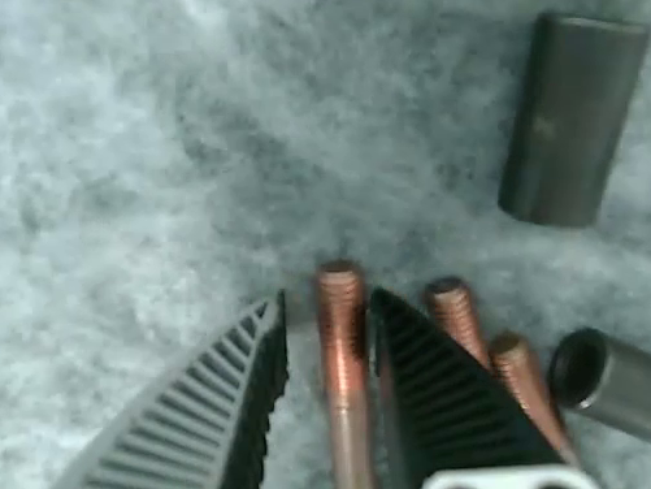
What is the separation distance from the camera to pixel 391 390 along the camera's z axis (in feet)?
0.34

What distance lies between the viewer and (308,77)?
0.361 feet

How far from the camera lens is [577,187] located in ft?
0.35

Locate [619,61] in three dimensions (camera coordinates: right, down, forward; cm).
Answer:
(5.0, -3.1, 9.8)

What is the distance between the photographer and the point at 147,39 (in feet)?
0.35

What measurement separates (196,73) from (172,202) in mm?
27

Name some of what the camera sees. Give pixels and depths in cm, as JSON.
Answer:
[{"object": "outermost bolt", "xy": [342, 412], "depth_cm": 12.5}]

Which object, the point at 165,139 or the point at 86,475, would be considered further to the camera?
the point at 165,139

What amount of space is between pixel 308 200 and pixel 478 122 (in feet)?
0.12

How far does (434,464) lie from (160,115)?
0.08 meters

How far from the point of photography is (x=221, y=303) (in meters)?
0.13

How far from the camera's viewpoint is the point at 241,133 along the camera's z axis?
114 mm

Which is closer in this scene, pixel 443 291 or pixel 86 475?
pixel 86 475

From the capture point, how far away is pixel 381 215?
0.12m

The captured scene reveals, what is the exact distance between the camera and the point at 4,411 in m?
0.14

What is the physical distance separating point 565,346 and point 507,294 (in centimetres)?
1.9

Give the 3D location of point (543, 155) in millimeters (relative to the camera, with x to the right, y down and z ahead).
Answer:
(40, -16, 106)

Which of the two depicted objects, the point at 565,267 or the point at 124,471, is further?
the point at 565,267
